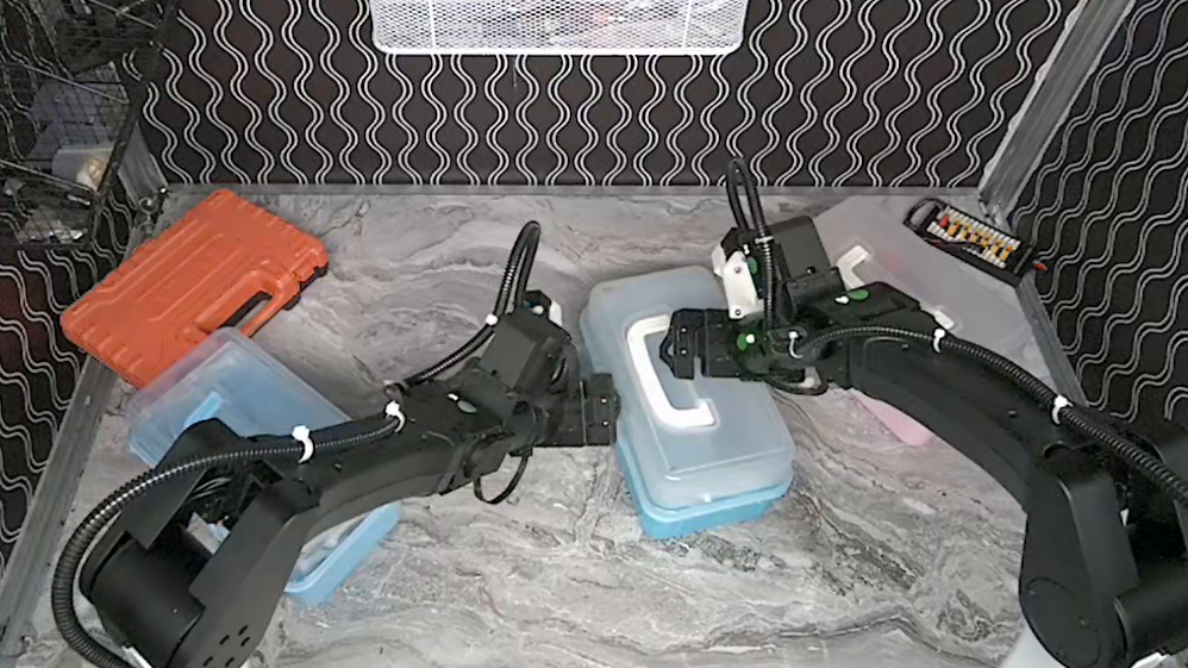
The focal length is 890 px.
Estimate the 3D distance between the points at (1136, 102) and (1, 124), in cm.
123.4
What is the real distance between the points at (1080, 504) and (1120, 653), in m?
0.082
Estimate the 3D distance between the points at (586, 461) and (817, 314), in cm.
37.4
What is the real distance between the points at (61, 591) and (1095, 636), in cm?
54.4
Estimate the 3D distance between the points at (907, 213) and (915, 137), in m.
0.105
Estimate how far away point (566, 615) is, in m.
0.868
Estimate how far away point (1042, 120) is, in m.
1.134
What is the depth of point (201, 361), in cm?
92.3
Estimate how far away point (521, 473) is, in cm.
81.7
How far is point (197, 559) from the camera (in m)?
0.504
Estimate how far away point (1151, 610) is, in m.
0.477
